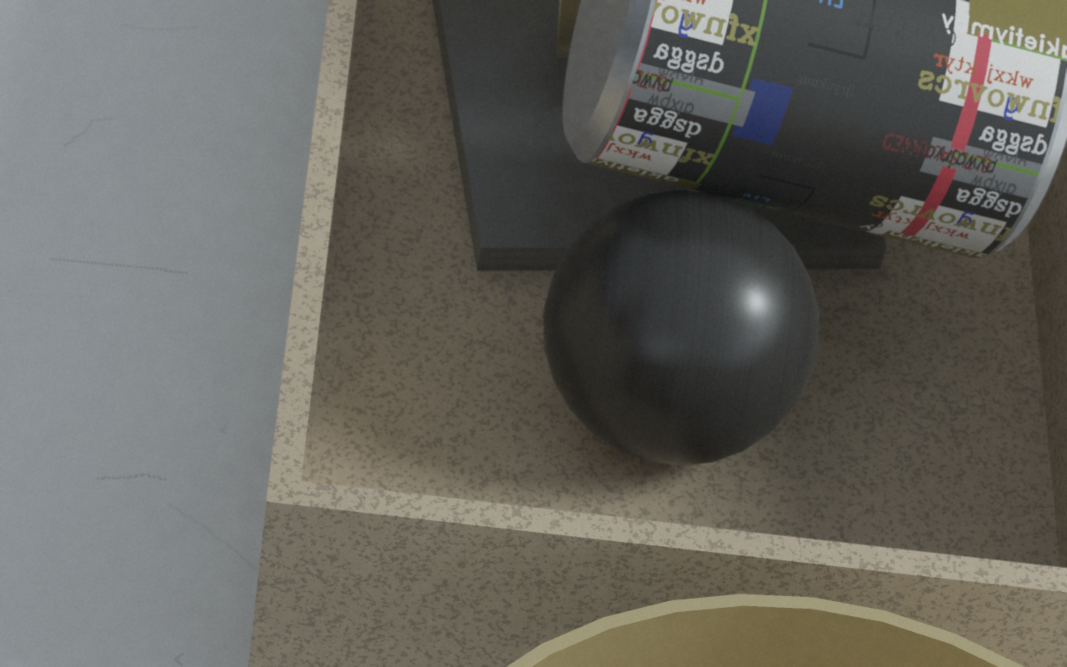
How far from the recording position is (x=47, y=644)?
29.27 inches

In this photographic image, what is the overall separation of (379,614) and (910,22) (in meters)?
0.19

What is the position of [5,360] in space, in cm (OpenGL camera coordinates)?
(-13.0, -0.7, -80.1)

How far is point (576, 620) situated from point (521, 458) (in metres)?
0.10

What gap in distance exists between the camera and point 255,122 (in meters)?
0.87

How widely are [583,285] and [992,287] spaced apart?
14.3 cm

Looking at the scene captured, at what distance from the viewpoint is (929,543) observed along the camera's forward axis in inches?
31.31

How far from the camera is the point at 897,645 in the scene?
660 mm

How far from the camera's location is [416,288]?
832mm

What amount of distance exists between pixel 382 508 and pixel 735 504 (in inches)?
5.39

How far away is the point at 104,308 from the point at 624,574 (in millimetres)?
185

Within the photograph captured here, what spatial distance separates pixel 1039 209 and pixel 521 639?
0.23 meters

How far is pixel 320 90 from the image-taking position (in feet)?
2.53

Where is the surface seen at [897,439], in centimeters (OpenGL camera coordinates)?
(9.1, -2.7, -81.8)

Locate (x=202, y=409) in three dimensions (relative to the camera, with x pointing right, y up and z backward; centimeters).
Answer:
(-8.1, -1.9, -79.8)

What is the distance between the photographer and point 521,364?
81.8cm

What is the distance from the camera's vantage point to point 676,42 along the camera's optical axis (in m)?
0.75

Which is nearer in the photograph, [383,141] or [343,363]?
[343,363]

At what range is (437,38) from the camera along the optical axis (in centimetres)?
89.9

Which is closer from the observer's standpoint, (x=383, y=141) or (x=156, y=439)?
(x=156, y=439)

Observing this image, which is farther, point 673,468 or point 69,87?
point 69,87
